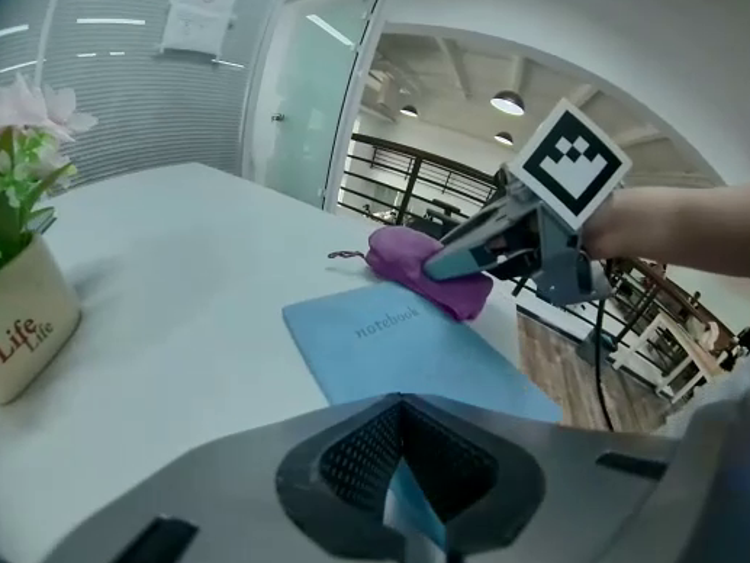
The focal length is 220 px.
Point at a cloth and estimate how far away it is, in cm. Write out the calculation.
Position in the image: (398, 251)
Edge pixels: (370, 236), (484, 302)
Apparent size = sqrt((484 - 370)^2 + (302 - 236)^2) = 132 px
Physical size: about 14.1 cm
Depth = focal length * physical size / apparent size = 220 * 14.1 / 132 = 23.5 cm
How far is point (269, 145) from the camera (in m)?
2.158
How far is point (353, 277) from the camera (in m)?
0.250
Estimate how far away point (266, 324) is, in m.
0.161
